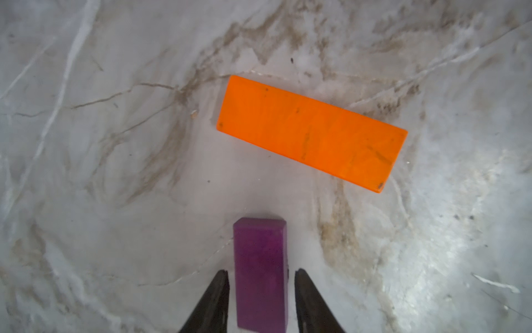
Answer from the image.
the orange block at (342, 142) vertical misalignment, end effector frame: up 62mm
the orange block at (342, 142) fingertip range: 73mm
